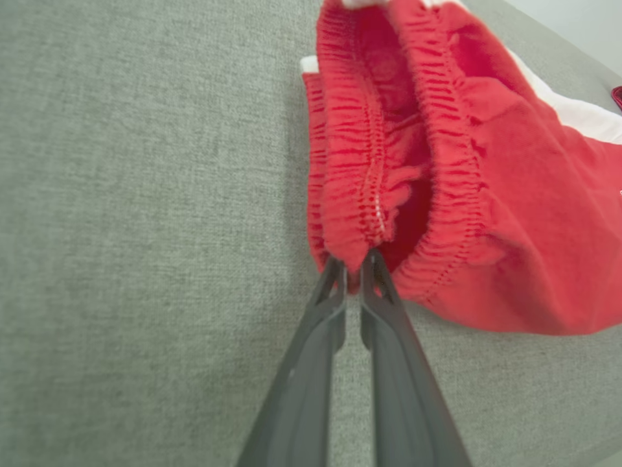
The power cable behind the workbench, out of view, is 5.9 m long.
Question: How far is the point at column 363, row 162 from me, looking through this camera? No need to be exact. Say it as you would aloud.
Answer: nine centimetres

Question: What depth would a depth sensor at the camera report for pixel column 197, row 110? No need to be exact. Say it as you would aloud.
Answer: eleven centimetres

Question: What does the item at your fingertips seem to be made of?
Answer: Soft, stretchy fabric

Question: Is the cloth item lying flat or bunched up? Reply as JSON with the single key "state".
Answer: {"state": "bunched up"}

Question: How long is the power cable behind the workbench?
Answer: The power cable is 5.9 m long.

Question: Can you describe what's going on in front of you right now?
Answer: A red garment with white trim and gathered, stitched edges lies bunched up on a grey surface. My two dark gripper fingers reach up from the bottom of the view, with their tips right at the edge of the cloth.

